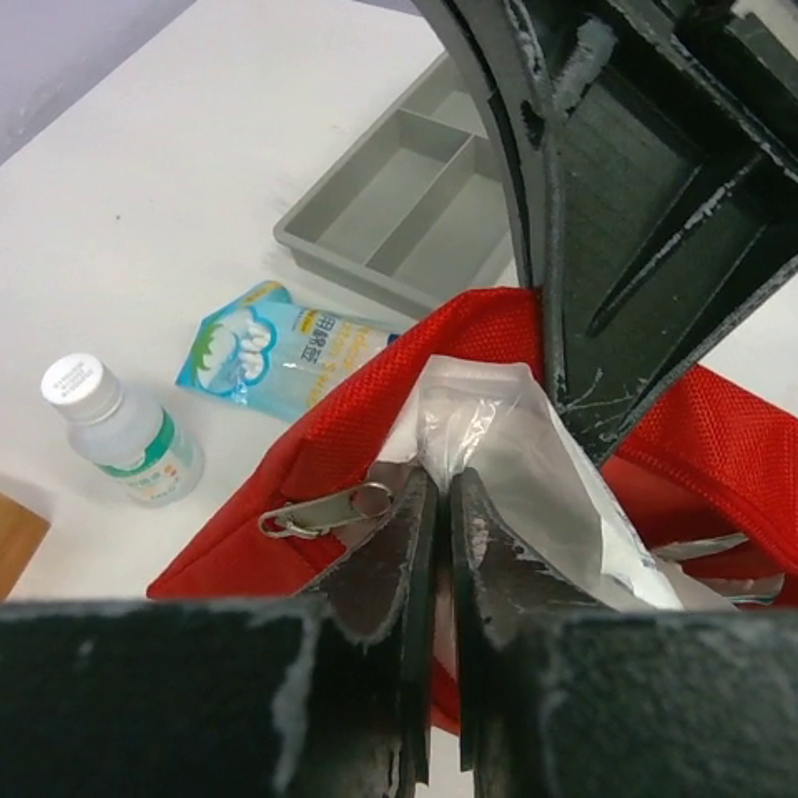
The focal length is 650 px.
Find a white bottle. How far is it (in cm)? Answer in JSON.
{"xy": [120, 428], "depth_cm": 31.0}
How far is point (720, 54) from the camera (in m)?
0.109
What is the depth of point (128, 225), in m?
0.481
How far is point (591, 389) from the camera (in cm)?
14.6
